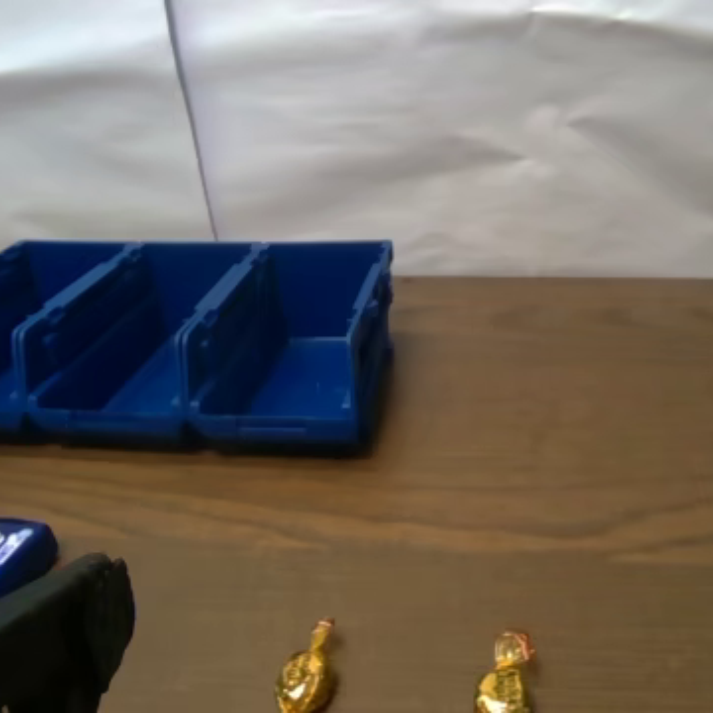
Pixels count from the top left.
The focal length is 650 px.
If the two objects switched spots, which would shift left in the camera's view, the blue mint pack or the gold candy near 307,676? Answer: the gold candy
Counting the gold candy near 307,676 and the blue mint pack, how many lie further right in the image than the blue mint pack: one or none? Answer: one
